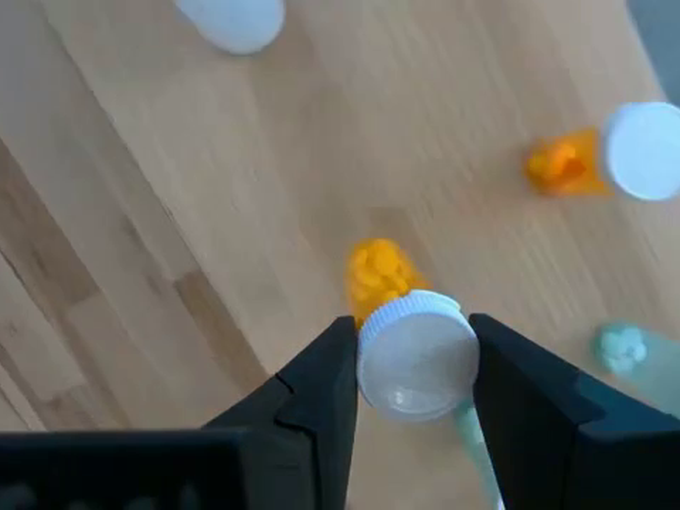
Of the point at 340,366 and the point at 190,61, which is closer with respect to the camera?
the point at 340,366

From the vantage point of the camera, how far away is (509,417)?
0.08 meters

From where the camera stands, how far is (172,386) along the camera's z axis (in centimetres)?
34.2

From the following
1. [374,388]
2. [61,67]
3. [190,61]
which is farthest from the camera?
[61,67]

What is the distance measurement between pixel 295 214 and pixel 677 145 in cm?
12.6

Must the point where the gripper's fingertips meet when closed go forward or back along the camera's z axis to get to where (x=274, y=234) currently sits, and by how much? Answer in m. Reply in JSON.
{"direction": "forward", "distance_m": 0.073}

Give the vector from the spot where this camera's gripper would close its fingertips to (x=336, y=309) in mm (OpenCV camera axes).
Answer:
(-20, 3, 77)

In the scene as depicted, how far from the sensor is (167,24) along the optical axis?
0.17m

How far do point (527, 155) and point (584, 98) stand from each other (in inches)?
1.27

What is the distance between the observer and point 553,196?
0.588 ft

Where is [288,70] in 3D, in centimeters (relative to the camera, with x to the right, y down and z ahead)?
(-1.9, -7.0, 17.5)

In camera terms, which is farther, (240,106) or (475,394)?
(240,106)

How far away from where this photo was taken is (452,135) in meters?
0.18

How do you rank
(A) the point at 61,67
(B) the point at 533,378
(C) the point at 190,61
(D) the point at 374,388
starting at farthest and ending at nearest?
(A) the point at 61,67 → (C) the point at 190,61 → (D) the point at 374,388 → (B) the point at 533,378

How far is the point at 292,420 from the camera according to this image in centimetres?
6.1

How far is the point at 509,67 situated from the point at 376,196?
0.07 metres

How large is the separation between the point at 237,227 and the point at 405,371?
0.356 ft

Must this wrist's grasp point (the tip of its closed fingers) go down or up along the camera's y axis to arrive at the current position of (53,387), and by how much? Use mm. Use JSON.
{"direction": "down", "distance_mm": 76}

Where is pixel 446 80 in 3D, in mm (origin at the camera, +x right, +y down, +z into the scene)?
(42, -68, 176)

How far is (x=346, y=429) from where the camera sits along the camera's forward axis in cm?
8.5

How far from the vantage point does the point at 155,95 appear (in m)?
0.17

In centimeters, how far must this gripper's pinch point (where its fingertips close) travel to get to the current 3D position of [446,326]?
1.8

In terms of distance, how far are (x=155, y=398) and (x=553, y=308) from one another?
0.28m

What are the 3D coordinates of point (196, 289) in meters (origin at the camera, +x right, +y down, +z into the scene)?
(-0.101, 0.025, 0.334)

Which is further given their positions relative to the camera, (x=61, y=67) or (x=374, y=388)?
(x=61, y=67)

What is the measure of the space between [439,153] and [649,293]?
10.9 centimetres

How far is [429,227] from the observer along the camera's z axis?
183 mm
